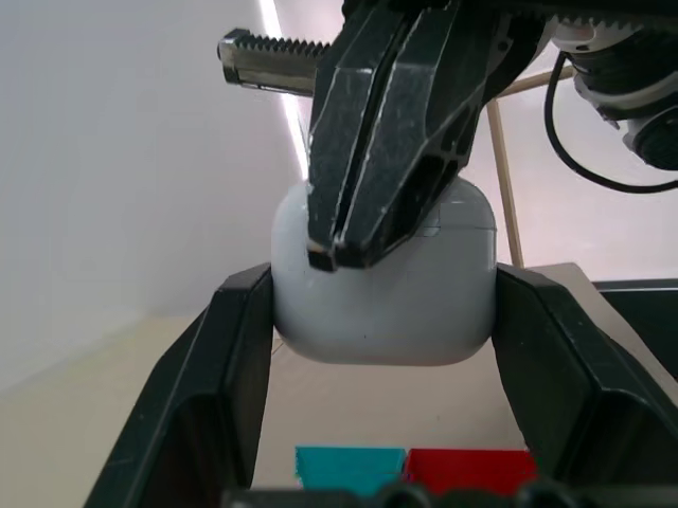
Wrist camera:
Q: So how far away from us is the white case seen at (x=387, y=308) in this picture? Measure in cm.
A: 8.5 centimeters
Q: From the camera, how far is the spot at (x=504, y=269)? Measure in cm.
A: 8.9 centimeters
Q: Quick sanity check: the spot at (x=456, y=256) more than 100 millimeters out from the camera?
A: No
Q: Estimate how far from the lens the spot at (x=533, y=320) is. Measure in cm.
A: 7.5 centimeters
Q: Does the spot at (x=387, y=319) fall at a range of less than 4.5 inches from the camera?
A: Yes
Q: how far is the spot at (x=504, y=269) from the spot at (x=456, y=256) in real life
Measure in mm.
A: 12 millimeters
